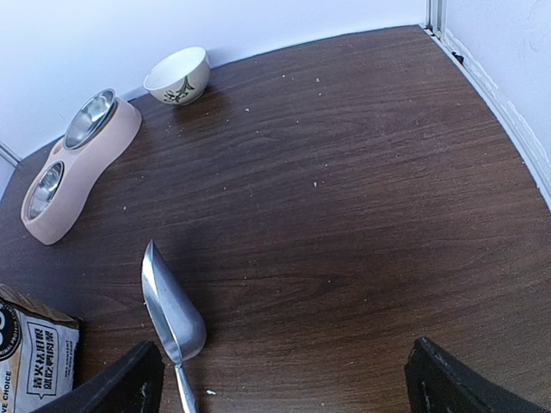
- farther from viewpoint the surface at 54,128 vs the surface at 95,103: The surface at 54,128.
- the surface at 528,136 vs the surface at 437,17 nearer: The surface at 528,136.
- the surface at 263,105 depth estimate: 40.1 centimeters.
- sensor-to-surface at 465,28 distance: 37.3 centimeters.
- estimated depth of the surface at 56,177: 40.9 centimeters.
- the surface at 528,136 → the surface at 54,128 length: 98.6 centimeters.
